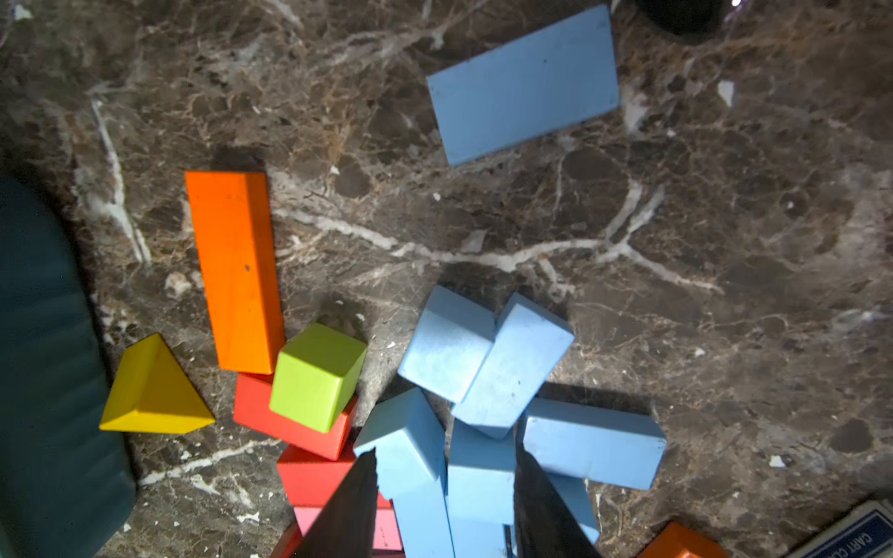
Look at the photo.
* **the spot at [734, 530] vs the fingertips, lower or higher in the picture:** Lower.
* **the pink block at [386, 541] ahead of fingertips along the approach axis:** 35 mm.
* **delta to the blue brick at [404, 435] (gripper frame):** Left by 17 mm, down by 27 mm, forward by 32 mm.
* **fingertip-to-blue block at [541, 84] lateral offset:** Right by 33 mm.
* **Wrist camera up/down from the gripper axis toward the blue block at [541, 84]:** Up.
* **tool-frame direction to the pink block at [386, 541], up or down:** Down.
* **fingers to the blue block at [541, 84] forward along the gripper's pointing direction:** 62 mm.
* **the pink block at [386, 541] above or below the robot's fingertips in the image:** Below.
